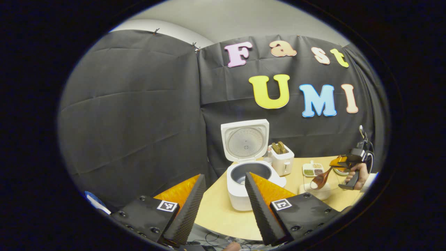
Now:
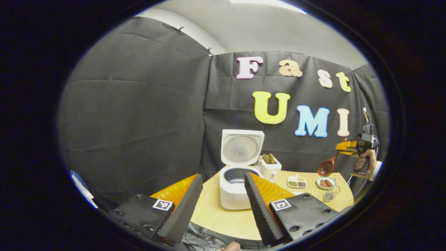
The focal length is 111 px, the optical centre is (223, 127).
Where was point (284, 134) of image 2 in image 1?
[291, 118]
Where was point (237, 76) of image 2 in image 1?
[229, 65]
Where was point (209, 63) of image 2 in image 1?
[197, 57]
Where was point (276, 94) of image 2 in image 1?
[274, 77]
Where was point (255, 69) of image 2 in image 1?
[245, 54]
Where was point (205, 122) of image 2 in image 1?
[205, 118]
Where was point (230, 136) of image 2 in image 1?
[231, 130]
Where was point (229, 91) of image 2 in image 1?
[224, 81]
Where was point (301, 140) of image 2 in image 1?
[311, 121]
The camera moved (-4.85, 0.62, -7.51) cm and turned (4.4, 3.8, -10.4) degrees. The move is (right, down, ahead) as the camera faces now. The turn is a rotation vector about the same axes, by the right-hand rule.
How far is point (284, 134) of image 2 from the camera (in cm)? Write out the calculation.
Same point in image 1: (291, 118)
Lens distortion: too large to triangulate
Depth by eye ≈ 94.5 cm
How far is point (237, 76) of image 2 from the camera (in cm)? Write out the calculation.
Same point in image 1: (229, 65)
Lens distortion: too large to triangulate
Depth by eye ≈ 111.1 cm
